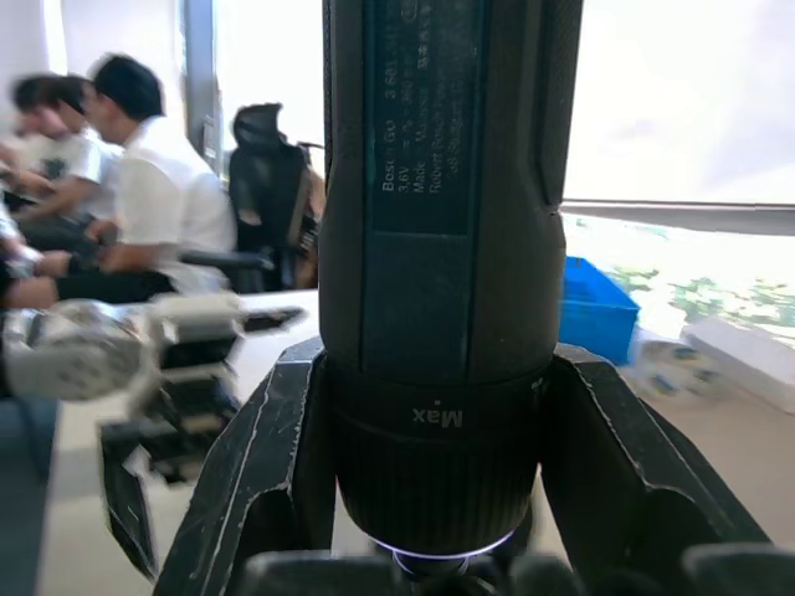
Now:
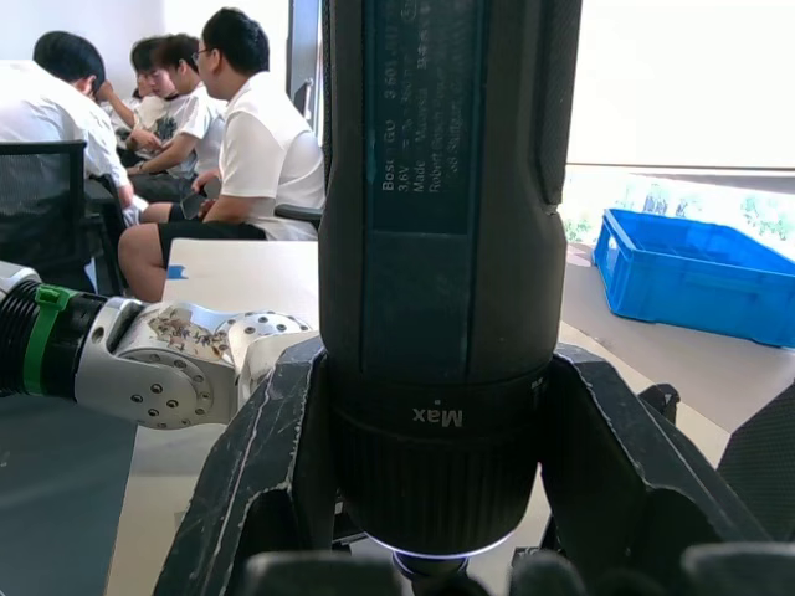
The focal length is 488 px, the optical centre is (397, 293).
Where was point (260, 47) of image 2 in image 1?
[152, 92]
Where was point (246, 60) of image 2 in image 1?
[138, 104]
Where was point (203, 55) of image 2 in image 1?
[90, 98]
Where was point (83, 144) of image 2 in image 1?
out of view
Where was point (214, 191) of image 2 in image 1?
[111, 239]
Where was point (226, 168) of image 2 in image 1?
[125, 215]
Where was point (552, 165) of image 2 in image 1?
on the gripper
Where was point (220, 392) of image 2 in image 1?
hidden
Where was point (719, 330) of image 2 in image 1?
hidden
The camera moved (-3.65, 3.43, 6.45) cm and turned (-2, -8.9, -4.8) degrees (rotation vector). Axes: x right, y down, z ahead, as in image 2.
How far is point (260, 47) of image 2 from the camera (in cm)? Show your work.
Same point in image 1: (152, 92)
Lens distortion: small
Without the rotation = (152, 92) rotated by (2, 8.9, 4.8) degrees = (255, 69)
Shift in y = 69 − 47 = 22 px
Pixels from centre = 69 − 293 = -224 px
Depth = (focal length × move down − pixels from centre × move ahead) ÷ shift = (488 × 3.43 − (-224) × 6.45) ÷ 22 = (1673.84 − (-1444.8)) ÷ 22 = 3118.64 ÷ 22 = 141.8 cm
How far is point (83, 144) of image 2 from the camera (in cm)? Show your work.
Same point in image 1: out of view, so can't triangulate
Depth by eye ≈ 111.2 cm
